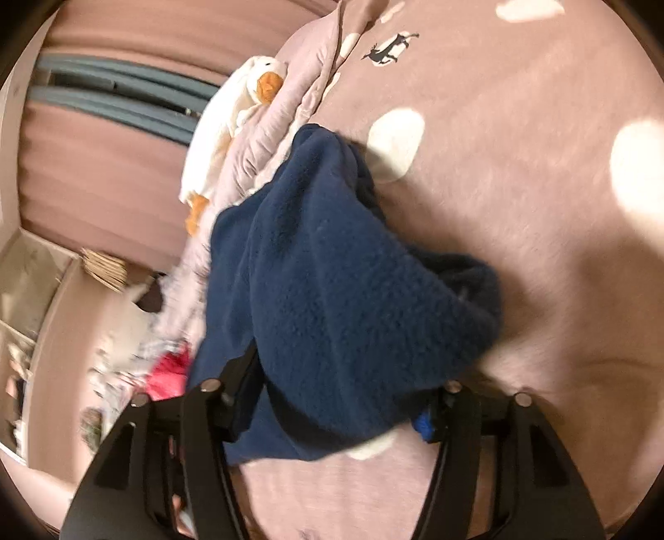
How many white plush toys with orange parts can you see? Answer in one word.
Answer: One
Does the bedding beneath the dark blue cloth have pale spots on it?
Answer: Yes, it does
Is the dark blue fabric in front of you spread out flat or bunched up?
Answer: Bunched up
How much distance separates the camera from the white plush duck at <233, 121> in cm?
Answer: 60.5
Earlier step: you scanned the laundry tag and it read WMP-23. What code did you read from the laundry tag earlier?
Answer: WMP-23
